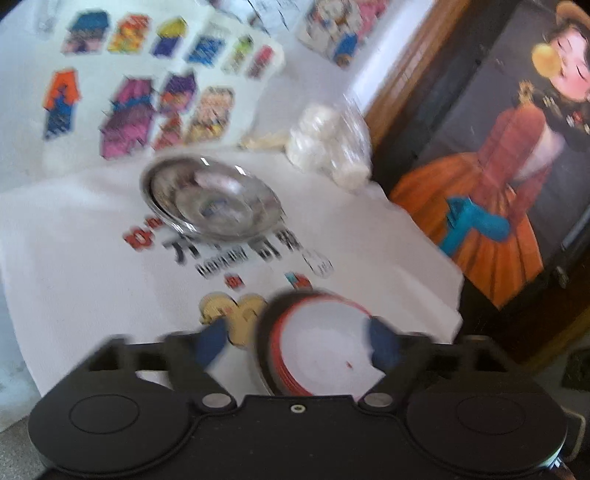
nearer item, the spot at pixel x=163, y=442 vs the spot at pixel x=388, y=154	spot at pixel x=163, y=442
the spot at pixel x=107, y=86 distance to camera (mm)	211
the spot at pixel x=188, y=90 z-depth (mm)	312
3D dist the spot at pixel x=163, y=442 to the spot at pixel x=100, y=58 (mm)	330
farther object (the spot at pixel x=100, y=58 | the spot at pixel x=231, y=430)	spot at pixel x=100, y=58
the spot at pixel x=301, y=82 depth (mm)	487
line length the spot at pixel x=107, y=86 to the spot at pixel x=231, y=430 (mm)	341
